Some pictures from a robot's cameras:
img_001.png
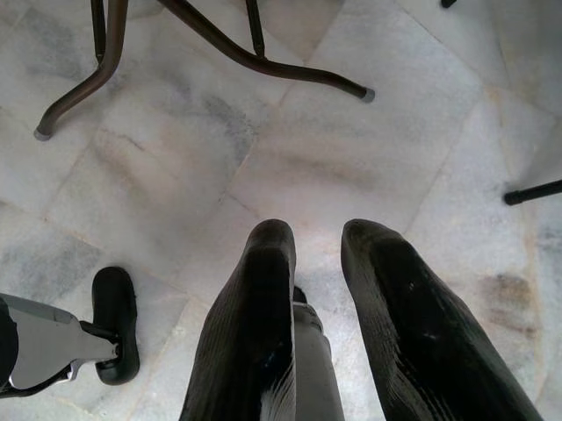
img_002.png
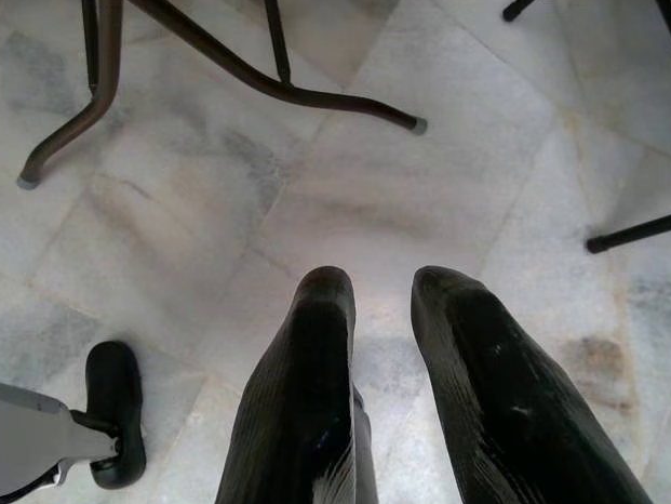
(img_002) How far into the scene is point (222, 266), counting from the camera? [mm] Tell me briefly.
That's 675 mm.
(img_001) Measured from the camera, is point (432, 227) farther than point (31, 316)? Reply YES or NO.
YES
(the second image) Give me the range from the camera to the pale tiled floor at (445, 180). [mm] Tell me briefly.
That's 700 mm.
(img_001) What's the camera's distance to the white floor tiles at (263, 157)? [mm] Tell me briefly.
Close to 680 mm.
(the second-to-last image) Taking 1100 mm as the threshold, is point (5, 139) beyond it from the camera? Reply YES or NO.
NO
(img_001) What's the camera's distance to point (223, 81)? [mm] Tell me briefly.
The camera is 704 mm from point (223, 81).
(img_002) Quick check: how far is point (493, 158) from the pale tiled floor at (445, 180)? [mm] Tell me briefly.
The distance is about 89 mm.
